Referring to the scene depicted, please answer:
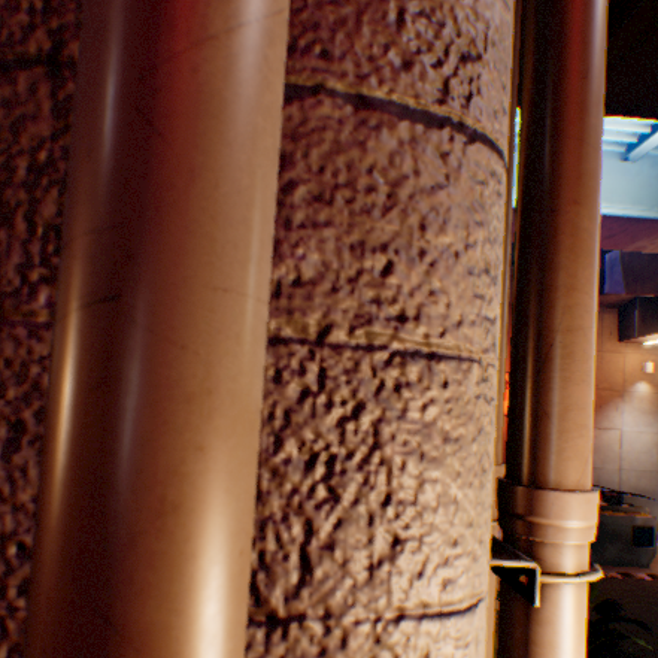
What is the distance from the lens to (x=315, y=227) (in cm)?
75

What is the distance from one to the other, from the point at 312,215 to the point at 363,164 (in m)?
0.12

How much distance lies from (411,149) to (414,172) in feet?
0.12

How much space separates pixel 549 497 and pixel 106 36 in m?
1.19

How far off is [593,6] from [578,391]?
3.23 feet

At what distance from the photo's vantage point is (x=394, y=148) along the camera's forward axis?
80 cm

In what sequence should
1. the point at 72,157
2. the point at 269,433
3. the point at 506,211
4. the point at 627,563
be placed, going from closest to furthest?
the point at 72,157 → the point at 269,433 → the point at 506,211 → the point at 627,563

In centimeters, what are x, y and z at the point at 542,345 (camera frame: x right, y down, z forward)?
(53, 5, 121)

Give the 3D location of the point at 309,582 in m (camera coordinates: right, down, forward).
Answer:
(-0.03, 0.37, 0.66)

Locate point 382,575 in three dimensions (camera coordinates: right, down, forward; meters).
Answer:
(0.08, 0.38, 0.69)

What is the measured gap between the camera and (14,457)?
656 millimetres

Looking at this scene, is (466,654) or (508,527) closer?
(466,654)

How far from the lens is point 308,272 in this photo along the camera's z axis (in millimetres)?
735

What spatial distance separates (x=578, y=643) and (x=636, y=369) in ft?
68.7

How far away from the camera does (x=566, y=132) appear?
1.28 meters

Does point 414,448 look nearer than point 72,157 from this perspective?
No

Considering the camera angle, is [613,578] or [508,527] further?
[613,578]

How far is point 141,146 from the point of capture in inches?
15.3

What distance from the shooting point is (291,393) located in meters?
0.70

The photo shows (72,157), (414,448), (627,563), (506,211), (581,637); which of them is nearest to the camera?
(72,157)

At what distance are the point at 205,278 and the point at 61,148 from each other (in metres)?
0.51

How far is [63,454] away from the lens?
0.36m

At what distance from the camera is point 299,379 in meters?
0.71
